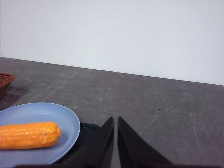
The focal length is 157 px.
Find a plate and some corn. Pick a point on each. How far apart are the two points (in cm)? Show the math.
Plate: at (52, 114), depth: about 39.0 cm
Corn: at (28, 135), depth: about 28.0 cm
Gap in the image plane: about 1.7 cm
Depth gap = 39.0 - 28.0 = 11.0 cm
Distance = sqrt(gap in the image plane^2 + depth gap^2) = sqrt(1.7^2 + 11.0^2) = 11.1 cm
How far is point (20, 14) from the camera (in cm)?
70.0
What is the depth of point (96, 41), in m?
0.710
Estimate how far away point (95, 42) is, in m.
0.712
